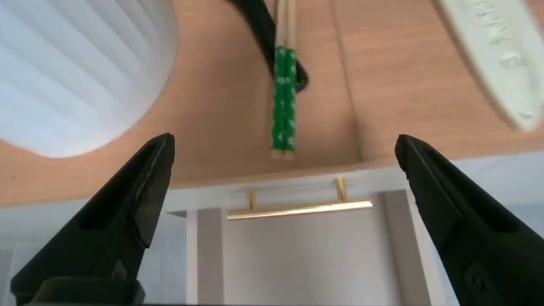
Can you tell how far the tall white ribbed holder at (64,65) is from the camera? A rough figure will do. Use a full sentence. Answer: The range from the camera to the tall white ribbed holder at (64,65) is 14 cm.
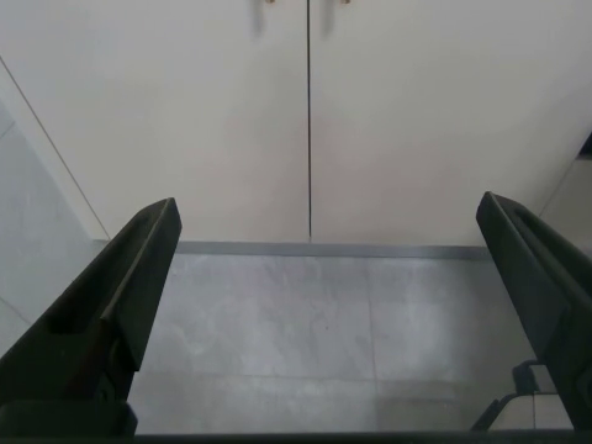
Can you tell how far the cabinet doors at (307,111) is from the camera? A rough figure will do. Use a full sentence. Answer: The range from the camera to the cabinet doors at (307,111) is 55 cm.
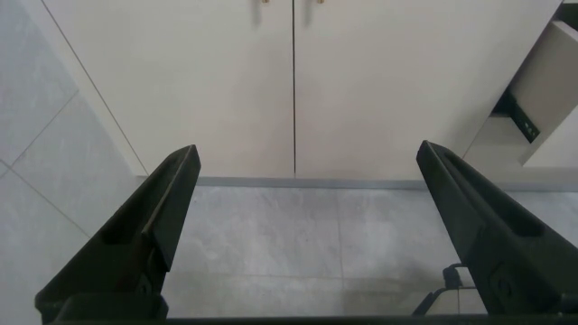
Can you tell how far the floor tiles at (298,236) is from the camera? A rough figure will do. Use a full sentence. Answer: The range from the camera to the floor tiles at (298,236) is 76 cm.
